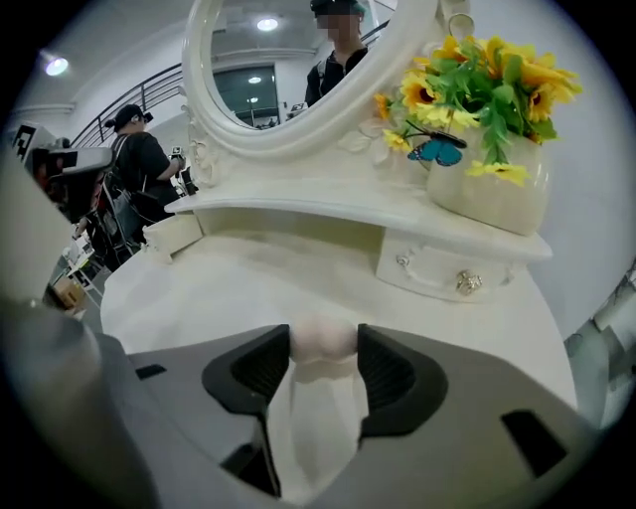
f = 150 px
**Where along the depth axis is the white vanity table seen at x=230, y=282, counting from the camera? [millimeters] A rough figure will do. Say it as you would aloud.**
one hundred ninety-two millimetres

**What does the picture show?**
A gripper faces a white vanity table with an oval mirror, a pot of yellow flowers and a blue butterfly, with a person in dark clothes in the background.

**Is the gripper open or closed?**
Partly open, with a gap between the jaws

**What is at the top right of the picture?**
It is a bunch of yellow artificial-looking flowers with green leaves in a white pot.

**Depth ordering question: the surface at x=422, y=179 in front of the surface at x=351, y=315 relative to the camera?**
no

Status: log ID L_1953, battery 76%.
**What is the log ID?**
The log ID is L_1953.

